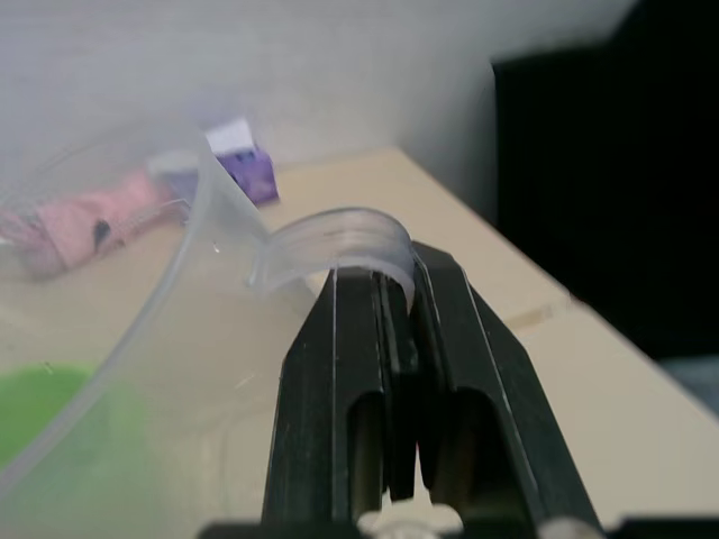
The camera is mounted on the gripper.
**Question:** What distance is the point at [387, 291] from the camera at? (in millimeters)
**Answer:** 71

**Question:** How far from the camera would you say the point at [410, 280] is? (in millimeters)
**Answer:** 74

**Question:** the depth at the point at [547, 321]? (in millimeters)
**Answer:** 398

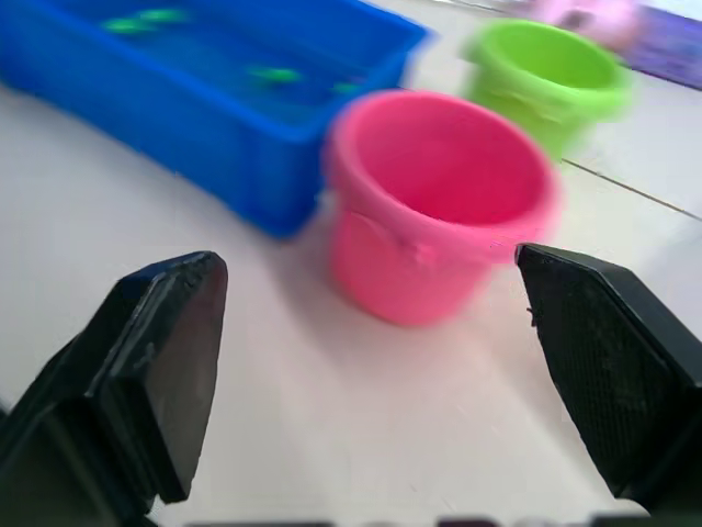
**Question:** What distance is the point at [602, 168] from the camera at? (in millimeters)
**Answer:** 400

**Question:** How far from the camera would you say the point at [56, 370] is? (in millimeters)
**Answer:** 57

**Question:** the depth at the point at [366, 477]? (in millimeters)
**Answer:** 194

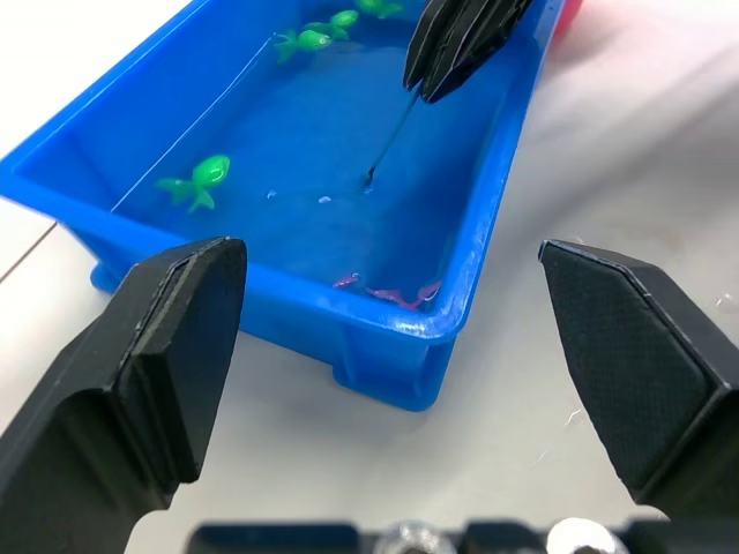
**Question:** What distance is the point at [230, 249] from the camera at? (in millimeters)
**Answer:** 85

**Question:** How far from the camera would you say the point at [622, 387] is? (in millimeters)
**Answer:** 71

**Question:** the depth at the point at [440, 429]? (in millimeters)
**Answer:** 195

